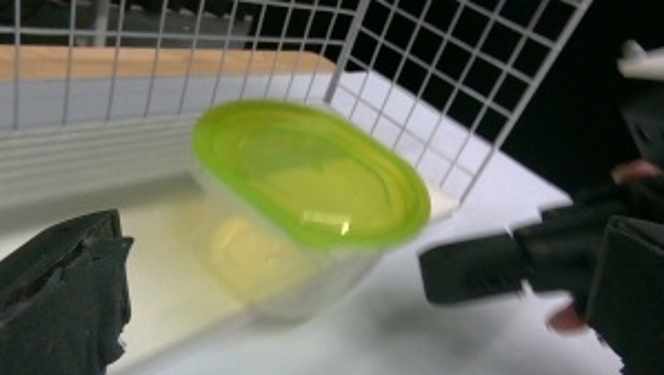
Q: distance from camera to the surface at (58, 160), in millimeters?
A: Looks like 237 millimeters.
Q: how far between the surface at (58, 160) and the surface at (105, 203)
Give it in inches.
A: Around 1.5 inches, point to point.
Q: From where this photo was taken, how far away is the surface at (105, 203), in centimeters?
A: Estimated at 22.6 centimeters.
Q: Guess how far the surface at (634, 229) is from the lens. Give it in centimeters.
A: Somewhere near 8.6 centimeters.
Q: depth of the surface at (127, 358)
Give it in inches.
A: Around 6.6 inches.
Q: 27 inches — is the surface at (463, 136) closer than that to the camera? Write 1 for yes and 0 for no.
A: 1
